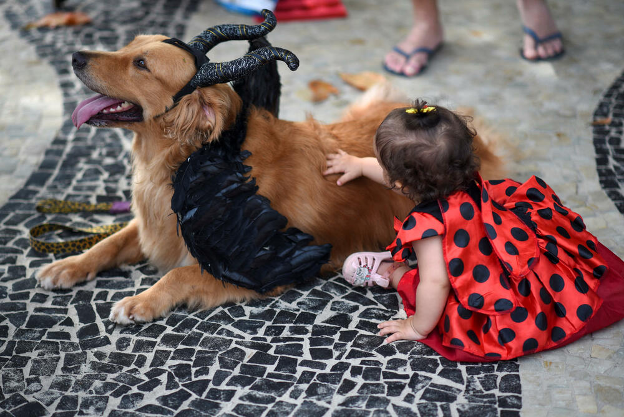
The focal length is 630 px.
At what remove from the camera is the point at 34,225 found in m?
3.52

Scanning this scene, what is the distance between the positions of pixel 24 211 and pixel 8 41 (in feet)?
8.72

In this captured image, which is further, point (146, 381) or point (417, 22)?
point (417, 22)

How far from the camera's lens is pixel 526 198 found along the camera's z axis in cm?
274

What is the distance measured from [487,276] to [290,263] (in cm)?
87

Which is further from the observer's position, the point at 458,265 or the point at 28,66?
the point at 28,66

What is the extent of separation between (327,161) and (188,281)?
0.85 m

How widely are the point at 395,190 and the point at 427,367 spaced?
2.41 ft

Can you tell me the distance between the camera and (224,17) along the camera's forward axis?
5.88m

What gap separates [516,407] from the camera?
2.28m

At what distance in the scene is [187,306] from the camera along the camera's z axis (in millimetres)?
2902

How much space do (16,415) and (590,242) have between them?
237cm

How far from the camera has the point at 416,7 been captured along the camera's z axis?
514 cm

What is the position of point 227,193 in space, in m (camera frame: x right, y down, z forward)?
(-0.36, -0.06, 2.68)

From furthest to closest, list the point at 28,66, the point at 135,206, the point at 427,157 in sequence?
1. the point at 28,66
2. the point at 135,206
3. the point at 427,157

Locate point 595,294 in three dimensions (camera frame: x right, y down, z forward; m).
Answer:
(1.14, 0.35, 2.54)

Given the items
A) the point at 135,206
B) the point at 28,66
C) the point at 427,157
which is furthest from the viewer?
the point at 28,66

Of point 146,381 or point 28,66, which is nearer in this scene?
point 146,381

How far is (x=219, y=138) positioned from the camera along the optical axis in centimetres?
269

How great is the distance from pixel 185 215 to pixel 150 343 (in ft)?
1.87

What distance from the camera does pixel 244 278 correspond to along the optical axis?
2795mm

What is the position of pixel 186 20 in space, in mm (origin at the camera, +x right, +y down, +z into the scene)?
(-1160, -1738, 5824)

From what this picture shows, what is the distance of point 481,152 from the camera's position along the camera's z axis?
3441mm
